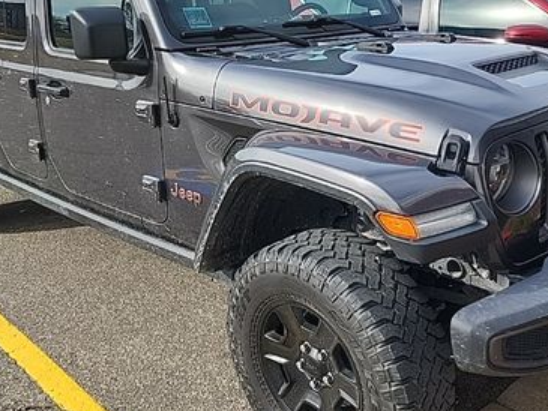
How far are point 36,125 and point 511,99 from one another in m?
2.56

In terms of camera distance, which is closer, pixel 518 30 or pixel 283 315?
pixel 283 315

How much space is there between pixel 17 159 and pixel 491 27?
3.38 meters

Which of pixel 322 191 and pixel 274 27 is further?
pixel 274 27

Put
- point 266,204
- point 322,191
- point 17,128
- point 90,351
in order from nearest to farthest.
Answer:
1. point 322,191
2. point 266,204
3. point 90,351
4. point 17,128

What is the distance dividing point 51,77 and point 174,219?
107 centimetres

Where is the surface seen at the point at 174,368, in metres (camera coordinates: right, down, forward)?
(-0.45, 0.74, 3.28)

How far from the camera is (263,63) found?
9.23 feet

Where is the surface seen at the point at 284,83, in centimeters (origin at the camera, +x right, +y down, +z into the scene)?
(4, -45, 260)

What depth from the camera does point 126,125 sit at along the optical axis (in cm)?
323

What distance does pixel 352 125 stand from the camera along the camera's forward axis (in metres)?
2.38

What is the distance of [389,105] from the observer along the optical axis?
2314mm

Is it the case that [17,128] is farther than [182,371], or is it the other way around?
[17,128]

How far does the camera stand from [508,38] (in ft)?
13.8

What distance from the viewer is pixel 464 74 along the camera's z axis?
2.53 meters

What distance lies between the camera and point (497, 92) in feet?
7.82

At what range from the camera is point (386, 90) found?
239 centimetres

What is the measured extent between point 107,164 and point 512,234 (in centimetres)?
197

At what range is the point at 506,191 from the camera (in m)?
2.29

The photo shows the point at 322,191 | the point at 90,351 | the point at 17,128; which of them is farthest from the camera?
the point at 17,128

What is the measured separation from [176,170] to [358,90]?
986 mm

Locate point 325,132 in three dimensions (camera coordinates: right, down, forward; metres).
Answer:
(0.18, -0.25, 2.45)

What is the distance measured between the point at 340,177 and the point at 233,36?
3.96 ft
